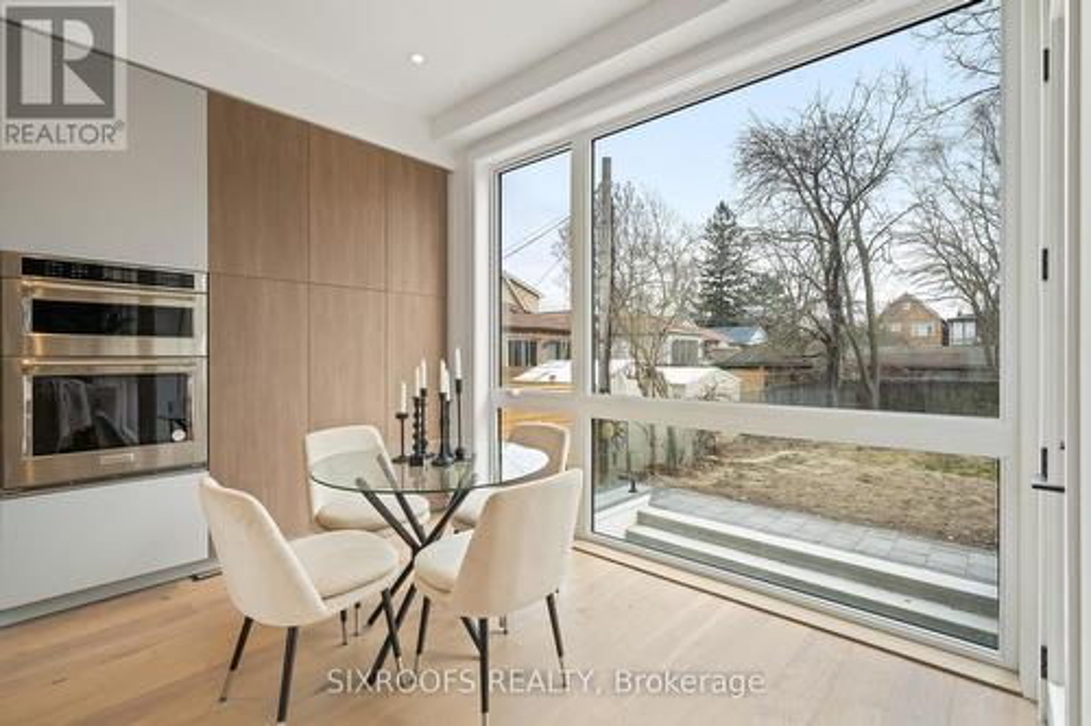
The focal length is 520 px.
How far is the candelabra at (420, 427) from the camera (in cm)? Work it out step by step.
Edge pixels: (421, 388), (418, 466)
Actual size ≈ 37.7 cm
Size in the image = sqrt((421 - 418)^2 + (466 - 388)^2) = 78 px
Distance from the camera = focal length * actual size / size in the image = 520 * 37.7 / 78 = 251.3 cm
